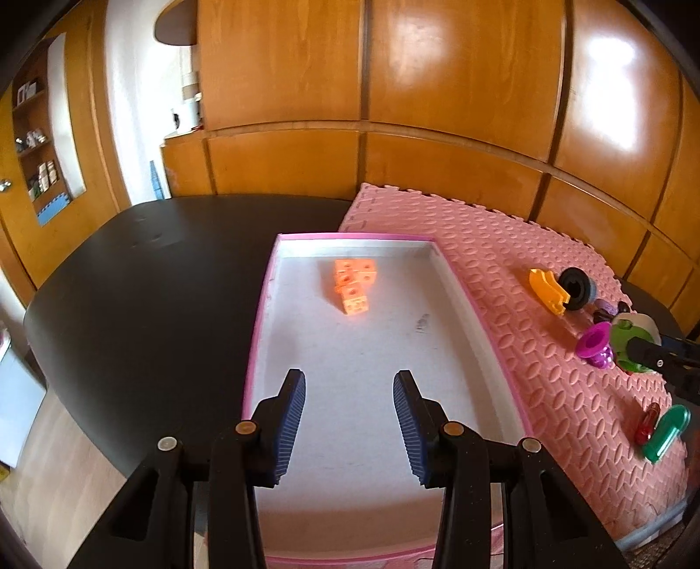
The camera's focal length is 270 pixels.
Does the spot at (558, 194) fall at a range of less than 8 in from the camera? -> No.
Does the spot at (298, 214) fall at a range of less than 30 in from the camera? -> Yes.
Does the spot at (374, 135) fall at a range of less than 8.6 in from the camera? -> No.
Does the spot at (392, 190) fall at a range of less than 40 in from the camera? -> Yes.
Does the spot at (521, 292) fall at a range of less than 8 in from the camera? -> No.
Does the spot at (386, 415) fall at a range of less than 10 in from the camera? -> Yes.
